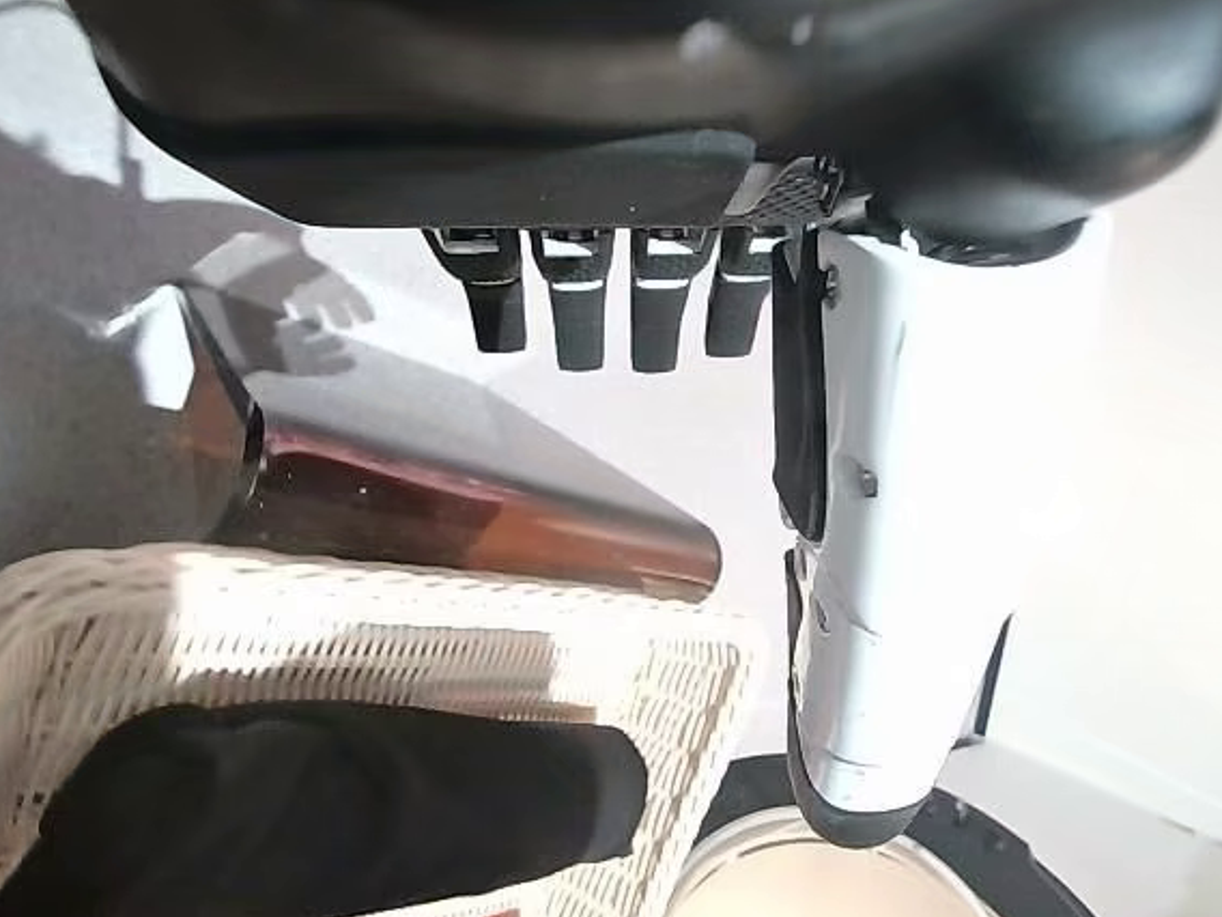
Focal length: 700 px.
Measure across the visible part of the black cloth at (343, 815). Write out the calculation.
Real size ~ 23.1 cm
Edges: (40, 828), (642, 803)
Size in pixels = sqrt((642 - 40)**2 + (828 - 803)**2) = 603 px
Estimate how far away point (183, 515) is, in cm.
52.8
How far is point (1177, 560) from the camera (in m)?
1.27
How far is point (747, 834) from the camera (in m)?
0.53
